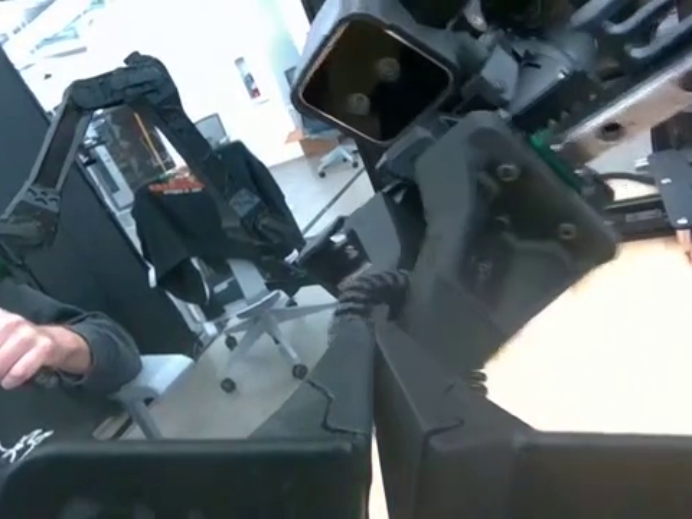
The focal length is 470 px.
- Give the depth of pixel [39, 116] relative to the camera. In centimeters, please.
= 194.3
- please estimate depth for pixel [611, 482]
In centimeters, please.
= 3.7
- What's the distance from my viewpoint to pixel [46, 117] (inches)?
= 77.6
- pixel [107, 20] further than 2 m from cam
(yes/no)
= yes
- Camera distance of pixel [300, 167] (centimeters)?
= 509.4
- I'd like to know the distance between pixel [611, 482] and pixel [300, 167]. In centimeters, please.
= 518.3
